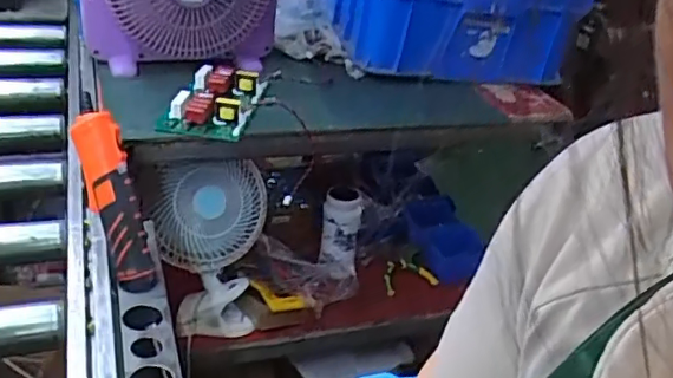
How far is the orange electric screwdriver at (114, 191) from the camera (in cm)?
71.6
